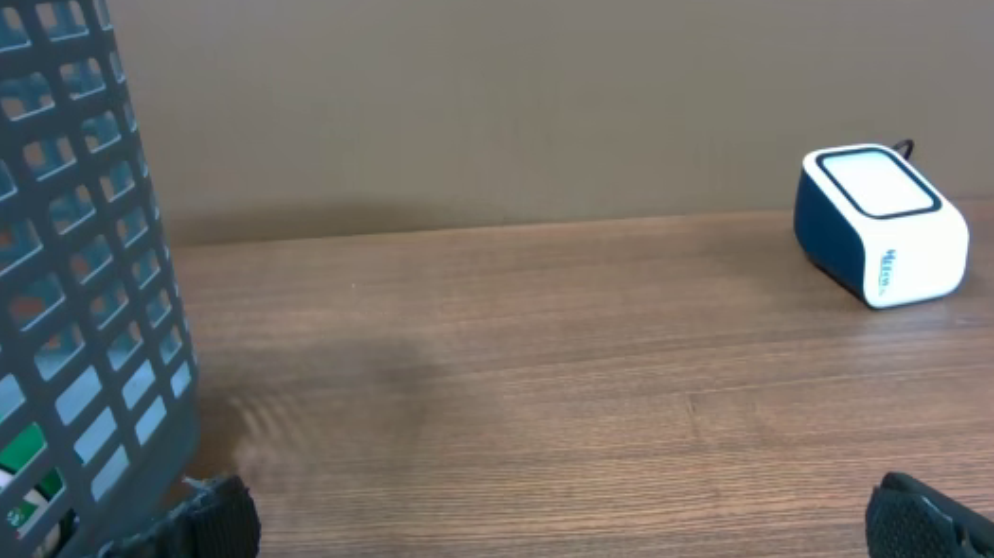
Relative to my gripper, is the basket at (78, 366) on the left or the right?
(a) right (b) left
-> (b)
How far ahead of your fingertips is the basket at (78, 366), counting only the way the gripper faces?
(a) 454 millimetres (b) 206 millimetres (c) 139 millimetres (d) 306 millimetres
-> (c)
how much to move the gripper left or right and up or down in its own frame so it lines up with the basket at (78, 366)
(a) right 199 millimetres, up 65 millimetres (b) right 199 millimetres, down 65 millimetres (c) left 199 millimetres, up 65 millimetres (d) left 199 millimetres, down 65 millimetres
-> (d)
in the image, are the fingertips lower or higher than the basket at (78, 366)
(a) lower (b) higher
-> (a)
